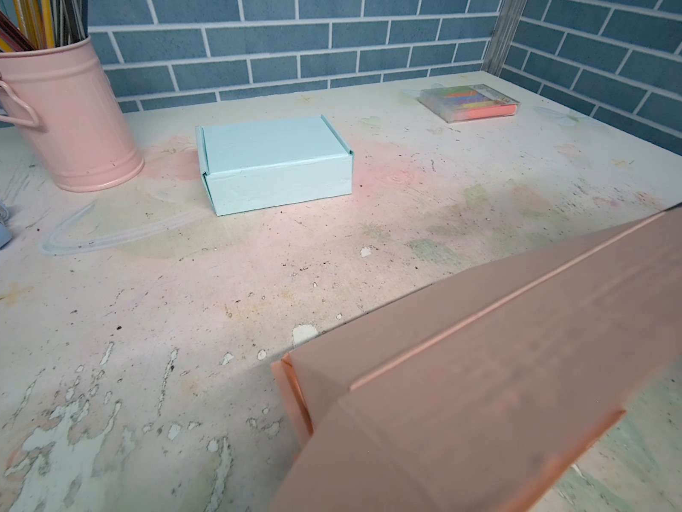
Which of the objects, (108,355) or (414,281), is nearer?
(108,355)

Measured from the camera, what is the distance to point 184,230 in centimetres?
28.4

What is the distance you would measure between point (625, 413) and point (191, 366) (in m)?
0.293

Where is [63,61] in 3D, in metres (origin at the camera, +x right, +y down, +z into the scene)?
(-0.241, -0.157, 0.262)

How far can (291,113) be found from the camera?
491 mm

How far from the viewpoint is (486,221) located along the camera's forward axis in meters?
0.319

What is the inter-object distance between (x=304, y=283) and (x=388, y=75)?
1.929ft

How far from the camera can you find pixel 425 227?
0.306m

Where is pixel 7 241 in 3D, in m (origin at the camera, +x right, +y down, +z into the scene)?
(-0.300, -0.013, 0.257)

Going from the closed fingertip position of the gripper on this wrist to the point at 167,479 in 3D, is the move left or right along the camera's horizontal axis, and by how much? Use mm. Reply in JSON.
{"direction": "left", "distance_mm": 93}

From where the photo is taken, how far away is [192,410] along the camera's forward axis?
17.2 cm

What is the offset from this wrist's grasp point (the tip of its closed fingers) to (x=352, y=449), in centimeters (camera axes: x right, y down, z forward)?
(0.5, -1.2, -2.0)

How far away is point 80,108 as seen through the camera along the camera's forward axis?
0.925 feet

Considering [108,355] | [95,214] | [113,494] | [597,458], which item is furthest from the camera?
[95,214]

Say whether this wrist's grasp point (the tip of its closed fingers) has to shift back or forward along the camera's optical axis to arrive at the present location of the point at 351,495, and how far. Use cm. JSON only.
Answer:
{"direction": "back", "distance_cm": 2.6}

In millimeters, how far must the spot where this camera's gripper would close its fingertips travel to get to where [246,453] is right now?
98

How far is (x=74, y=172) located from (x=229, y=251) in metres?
0.196

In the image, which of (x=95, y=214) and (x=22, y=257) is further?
(x=95, y=214)

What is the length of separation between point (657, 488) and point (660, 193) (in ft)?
1.224

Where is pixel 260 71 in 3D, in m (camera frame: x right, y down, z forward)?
(-0.147, -0.310, 0.548)

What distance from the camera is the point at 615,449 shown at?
16.9 centimetres

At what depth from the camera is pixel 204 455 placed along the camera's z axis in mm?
155

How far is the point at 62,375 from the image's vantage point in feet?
0.600

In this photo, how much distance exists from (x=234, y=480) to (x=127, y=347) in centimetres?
11.9

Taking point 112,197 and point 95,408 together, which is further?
point 112,197

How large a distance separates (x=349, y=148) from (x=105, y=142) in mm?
255

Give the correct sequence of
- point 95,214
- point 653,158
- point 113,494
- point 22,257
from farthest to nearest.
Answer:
point 653,158, point 95,214, point 22,257, point 113,494
